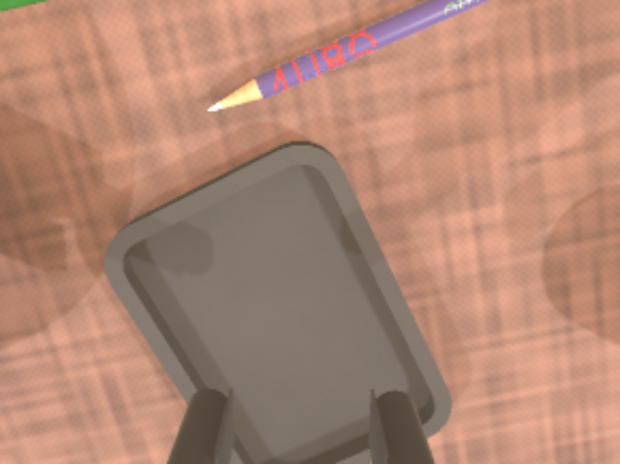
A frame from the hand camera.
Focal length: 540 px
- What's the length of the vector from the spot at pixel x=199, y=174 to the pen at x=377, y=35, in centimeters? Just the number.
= 7.3
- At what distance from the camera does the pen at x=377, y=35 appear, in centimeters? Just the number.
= 16.3
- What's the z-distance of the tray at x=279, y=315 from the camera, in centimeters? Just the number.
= 19.4
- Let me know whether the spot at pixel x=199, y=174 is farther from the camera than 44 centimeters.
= No
